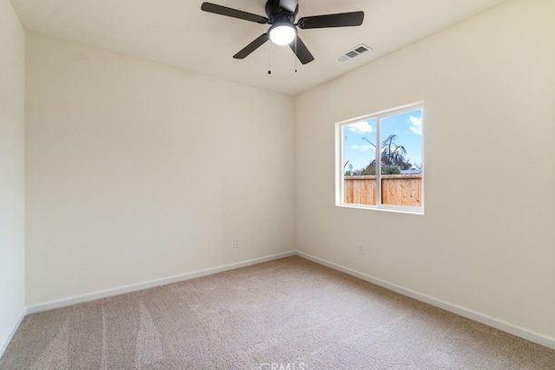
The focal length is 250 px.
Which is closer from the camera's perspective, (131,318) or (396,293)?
(131,318)

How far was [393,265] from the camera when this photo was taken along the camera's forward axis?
2853mm

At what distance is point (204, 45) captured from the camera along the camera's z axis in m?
2.63

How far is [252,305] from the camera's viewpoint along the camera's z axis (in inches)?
99.7

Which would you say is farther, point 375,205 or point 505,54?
point 375,205

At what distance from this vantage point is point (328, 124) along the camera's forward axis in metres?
3.65

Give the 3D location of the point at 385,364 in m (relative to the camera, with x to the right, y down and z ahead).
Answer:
(0.72, 1.21, 1.72)

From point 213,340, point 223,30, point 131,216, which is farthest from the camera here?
point 131,216

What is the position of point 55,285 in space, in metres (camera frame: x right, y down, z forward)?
(-2.17, 0.99, 2.47)

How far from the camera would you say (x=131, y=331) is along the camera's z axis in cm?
208

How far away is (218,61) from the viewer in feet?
9.80

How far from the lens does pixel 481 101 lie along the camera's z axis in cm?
218

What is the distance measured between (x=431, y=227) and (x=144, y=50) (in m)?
3.50

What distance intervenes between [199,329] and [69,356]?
88 centimetres

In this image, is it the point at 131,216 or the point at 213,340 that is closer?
the point at 213,340

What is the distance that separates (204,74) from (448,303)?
374 cm

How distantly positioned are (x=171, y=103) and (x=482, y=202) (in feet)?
11.1

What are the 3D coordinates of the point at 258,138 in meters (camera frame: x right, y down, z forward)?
(-0.30, -0.71, 3.85)

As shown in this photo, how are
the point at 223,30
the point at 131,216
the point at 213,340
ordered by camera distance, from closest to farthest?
1. the point at 213,340
2. the point at 223,30
3. the point at 131,216

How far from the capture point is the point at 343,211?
136 inches

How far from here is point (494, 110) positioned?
6.94ft

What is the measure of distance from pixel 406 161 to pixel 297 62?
171cm

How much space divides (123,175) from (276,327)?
2229 mm
